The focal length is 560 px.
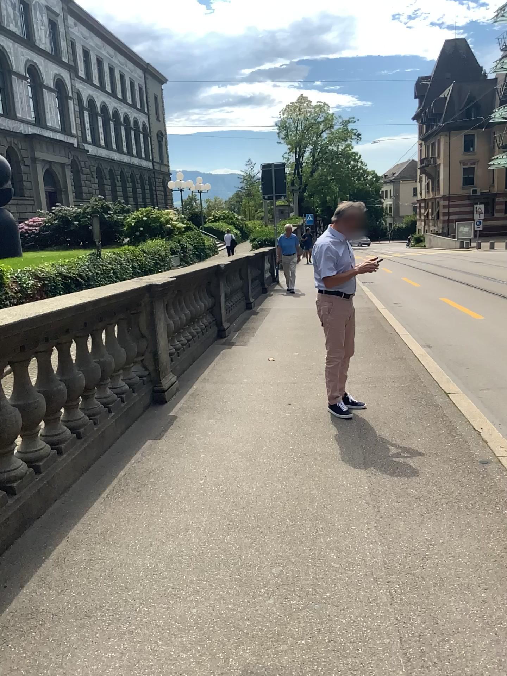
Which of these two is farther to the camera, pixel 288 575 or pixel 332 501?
pixel 332 501

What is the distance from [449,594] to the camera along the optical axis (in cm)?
224

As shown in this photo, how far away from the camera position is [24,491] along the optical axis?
2.76 m

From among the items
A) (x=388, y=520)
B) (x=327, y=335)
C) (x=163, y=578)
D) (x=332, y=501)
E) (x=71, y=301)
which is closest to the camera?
(x=163, y=578)

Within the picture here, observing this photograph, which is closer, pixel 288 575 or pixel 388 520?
pixel 288 575

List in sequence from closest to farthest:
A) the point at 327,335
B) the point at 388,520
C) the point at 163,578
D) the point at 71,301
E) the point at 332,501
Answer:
the point at 163,578, the point at 388,520, the point at 332,501, the point at 71,301, the point at 327,335

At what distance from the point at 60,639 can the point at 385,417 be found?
2893 mm

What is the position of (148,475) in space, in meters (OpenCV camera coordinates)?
(-0.62, 0.86, 3.36)

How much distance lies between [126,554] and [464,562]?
149cm

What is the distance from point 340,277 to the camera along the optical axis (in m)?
4.28

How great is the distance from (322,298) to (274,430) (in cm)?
109

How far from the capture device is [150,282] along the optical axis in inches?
183

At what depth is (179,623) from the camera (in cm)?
209

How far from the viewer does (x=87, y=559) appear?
2.49m

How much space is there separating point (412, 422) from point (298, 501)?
4.94 feet

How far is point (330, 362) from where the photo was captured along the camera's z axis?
4488 mm

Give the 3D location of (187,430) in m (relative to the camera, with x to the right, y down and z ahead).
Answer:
(-0.47, 0.73, 4.09)

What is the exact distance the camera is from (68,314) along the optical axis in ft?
10.7

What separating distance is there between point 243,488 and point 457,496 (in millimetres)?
1171

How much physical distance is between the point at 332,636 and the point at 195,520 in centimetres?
100

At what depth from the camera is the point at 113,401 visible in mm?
4102

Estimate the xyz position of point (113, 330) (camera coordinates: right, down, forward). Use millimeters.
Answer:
(-1028, -4, 4168)
